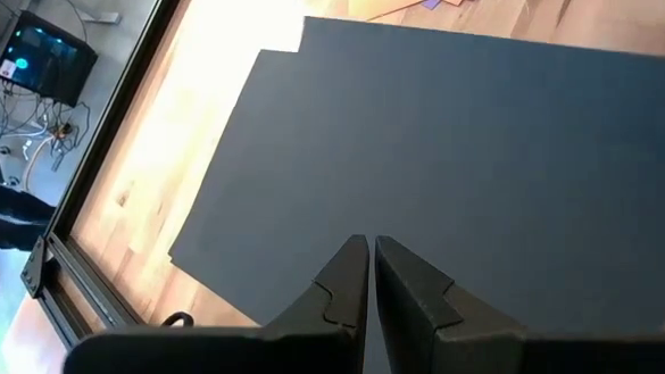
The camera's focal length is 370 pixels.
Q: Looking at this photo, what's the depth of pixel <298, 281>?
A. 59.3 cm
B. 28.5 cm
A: B. 28.5 cm
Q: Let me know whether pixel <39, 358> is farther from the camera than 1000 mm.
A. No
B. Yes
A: A. No
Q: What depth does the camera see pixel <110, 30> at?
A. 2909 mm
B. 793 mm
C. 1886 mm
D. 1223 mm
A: A. 2909 mm
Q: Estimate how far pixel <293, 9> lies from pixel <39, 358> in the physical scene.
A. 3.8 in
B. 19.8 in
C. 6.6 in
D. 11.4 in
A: B. 19.8 in
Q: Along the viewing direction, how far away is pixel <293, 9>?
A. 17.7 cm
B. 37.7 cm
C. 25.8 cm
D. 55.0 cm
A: B. 37.7 cm
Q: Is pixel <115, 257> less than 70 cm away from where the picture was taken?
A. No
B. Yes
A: B. Yes
